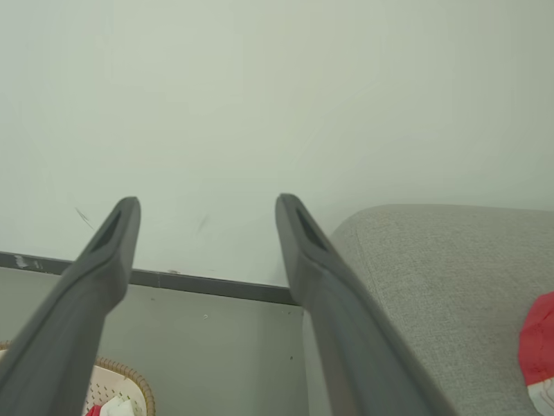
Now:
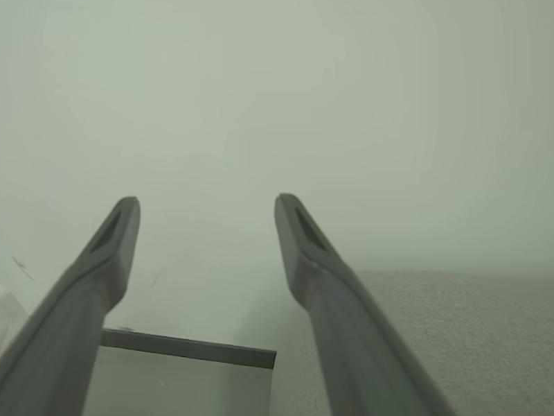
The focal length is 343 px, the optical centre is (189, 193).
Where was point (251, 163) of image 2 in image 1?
[287, 117]
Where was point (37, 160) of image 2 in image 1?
[101, 121]
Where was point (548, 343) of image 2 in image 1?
[537, 247]
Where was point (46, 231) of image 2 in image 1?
[106, 184]
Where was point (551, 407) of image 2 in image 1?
[532, 284]
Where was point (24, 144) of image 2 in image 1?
[91, 107]
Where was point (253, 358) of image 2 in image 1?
[286, 297]
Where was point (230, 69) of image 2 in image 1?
[271, 35]
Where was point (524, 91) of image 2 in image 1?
[531, 46]
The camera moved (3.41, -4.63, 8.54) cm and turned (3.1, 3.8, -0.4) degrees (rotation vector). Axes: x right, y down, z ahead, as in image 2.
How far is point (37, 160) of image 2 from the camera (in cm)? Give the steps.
Match in image 1: (101, 121)
Lens distortion: small
Without the rotation = (101, 121) rotated by (-3.1, -3.8, 0.4) degrees = (78, 138)
Disparity in x = 78 - 37 = 41 px
Pixels from centre = 78 - 189 = -111 px
Depth = (focal length * move right - pixels from centre * move ahead) / disparity = (343 * 3.41 - (-111) * 8.54) / 41 = (1169.63 - (-947.94)) / 41 = 2117.57 / 41 = 51.6 cm
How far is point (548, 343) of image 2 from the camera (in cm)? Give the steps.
Match in image 1: (537, 247)
Lens distortion: too large to triangulate
Depth ≈ 26.0 cm
